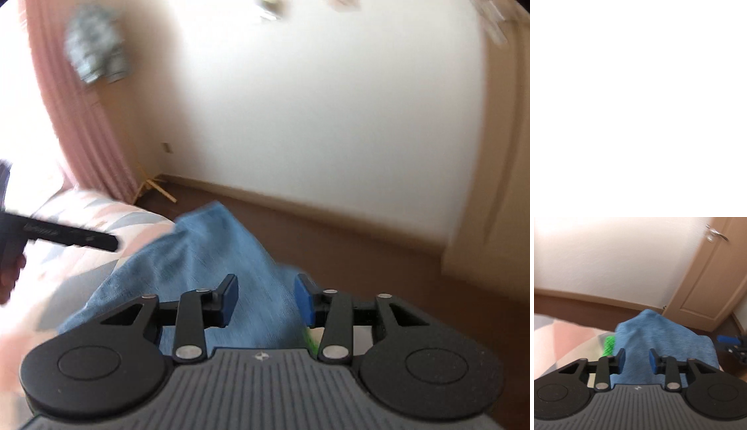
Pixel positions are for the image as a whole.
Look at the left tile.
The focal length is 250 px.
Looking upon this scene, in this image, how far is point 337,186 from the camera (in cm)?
110.3

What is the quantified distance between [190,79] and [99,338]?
4.642 ft

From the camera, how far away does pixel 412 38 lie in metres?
0.511

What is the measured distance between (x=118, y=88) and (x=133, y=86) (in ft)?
0.380

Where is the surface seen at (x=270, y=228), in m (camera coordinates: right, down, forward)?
(0.029, 0.019, 1.263)

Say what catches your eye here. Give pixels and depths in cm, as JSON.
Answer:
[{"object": "brown floor", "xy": [365, 248], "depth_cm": 103.2}, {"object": "pink curtain", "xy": [83, 132], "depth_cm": 125.4}]

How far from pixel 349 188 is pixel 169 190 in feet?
4.425

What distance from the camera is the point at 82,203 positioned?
63.9 centimetres

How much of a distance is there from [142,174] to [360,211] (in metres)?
1.576

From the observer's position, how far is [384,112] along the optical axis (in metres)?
0.757

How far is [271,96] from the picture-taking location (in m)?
0.984

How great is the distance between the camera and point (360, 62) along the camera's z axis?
680mm

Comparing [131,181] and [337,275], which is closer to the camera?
[337,275]

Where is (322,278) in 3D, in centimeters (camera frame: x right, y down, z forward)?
(23.9, 21.8, 97.4)

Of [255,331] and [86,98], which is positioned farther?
[86,98]

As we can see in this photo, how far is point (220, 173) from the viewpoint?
1.534 m

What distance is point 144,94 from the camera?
55.07 inches

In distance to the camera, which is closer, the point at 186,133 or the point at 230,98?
the point at 230,98
